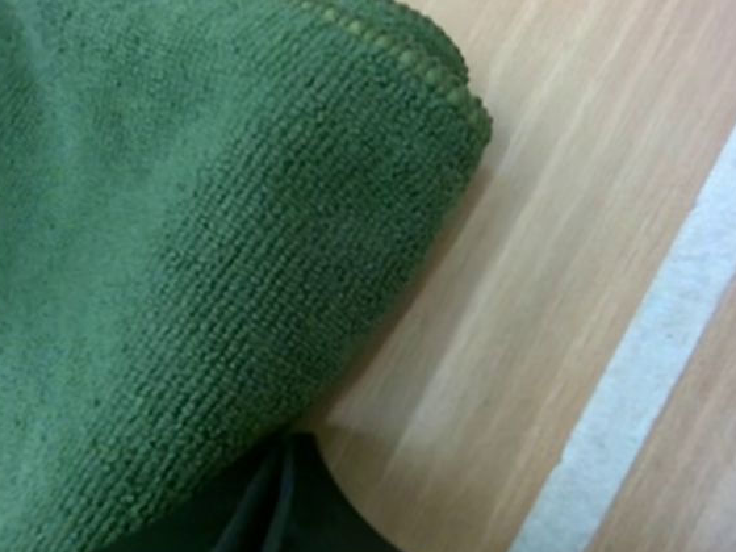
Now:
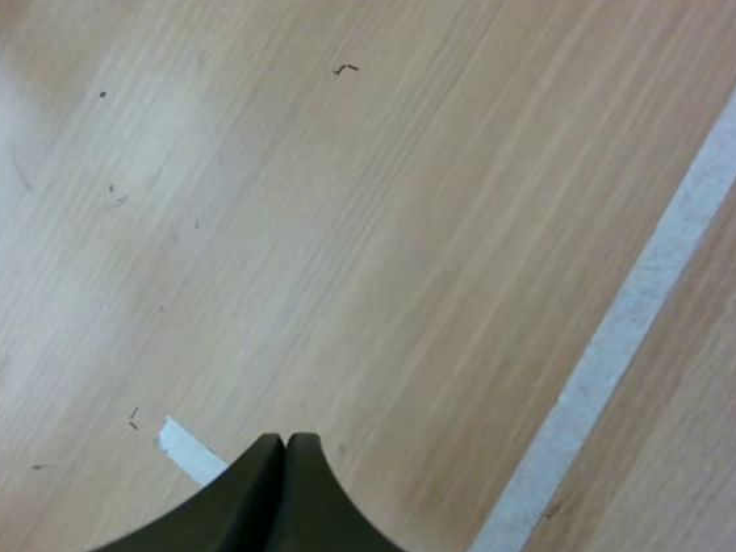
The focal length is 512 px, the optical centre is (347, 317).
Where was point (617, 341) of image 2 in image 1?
[645, 368]
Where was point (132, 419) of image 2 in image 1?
hidden
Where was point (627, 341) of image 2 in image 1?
[661, 367]
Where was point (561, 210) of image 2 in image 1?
[557, 183]
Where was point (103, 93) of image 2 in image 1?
hidden
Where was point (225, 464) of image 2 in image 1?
hidden
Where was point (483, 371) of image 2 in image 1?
[454, 415]
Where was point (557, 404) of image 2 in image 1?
[561, 462]
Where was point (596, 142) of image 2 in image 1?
[602, 83]
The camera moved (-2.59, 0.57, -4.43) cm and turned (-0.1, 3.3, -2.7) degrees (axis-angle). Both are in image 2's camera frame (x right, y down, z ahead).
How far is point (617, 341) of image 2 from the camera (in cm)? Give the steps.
In image 1: (645, 368)
Lens distortion: small
Without the rotation = (645, 368) rotated by (0.1, -3.3, 2.7) degrees = (604, 378)
Shift in y = 378 − 341 = 37 px
Pixels from centre = 378 − 317 = 61 px
Depth = (focal length × move down − pixels from centre × move ahead) ÷ shift = (512 × 0.57 − 61 × (-4.43)) ÷ 37 = (291.84 − (-270.23)) ÷ 37 = 562.07 ÷ 37 = 15.2 cm
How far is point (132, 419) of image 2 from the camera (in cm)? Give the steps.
In image 1: hidden, so can't triangulate
Estimated depth ≈ 19.6 cm
